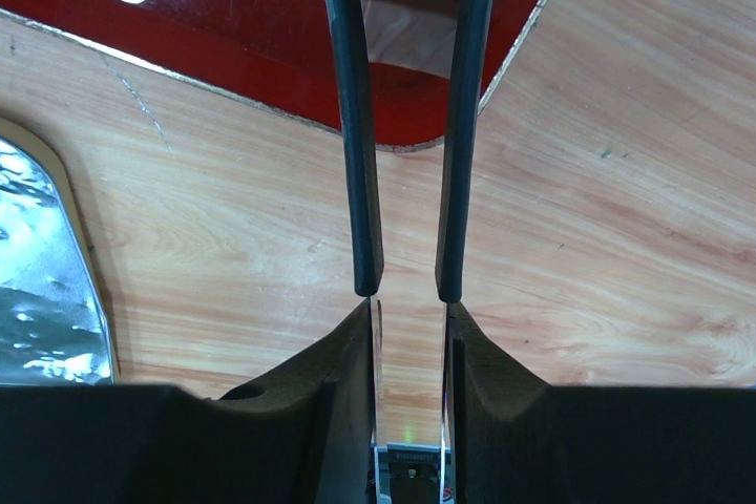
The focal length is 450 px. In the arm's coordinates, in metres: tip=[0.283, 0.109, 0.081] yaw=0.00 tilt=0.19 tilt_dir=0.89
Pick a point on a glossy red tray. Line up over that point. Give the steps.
Glossy red tray: pixel (247, 46)
Spot straight below the gripper: (399, 197)
Gap right in the image ≈ -0.047 m
Gap up in the image ≈ 0.066 m
Image right, in the arm's axes = (cos(yaw), sin(yaw)) = (cos(0.00), sin(0.00)) = (1.000, 0.000)
Image up, in the arm's axes = (-sin(yaw), cos(yaw)) = (0.000, 1.000)
Move = gap right × image right + gap up × image up = -0.047 × (1.000, 0.000) + 0.066 × (0.000, 1.000) = (-0.047, 0.066) m
Goal = tip + move = (0.283, 0.109) + (-0.047, 0.066) = (0.236, 0.175) m
Length of the move = √((-0.047)² + 0.066²) = 0.081 m
Lined up already (within 0.02 m)? 0.081 ≥ 0.02, so no
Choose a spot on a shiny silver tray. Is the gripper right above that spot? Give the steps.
Shiny silver tray: pixel (49, 333)
Spot straight below the gripper: (399, 197)
Gap right in the image ≈ -0.181 m
Gap up in the image ≈ -0.070 m
Image right, in the arm's axes = (cos(yaw), sin(yaw)) = (cos(0.00), sin(0.00)) = (1.000, 0.000)
Image up, in the arm's axes = (-sin(yaw), cos(yaw)) = (0.000, 1.000)
Move = gap right × image right + gap up × image up = -0.181 × (1.000, 0.000) + (-0.070) × (0.000, 1.000) = (-0.181, -0.070) m
Goal = tip + move = (0.283, 0.109) + (-0.181, -0.070) = (0.102, 0.039) m
Length of the move = √((-0.181)² + (-0.070)²) = 0.194 m
Lined up (within 0.02 m)? 0.194 ≥ 0.02, so no
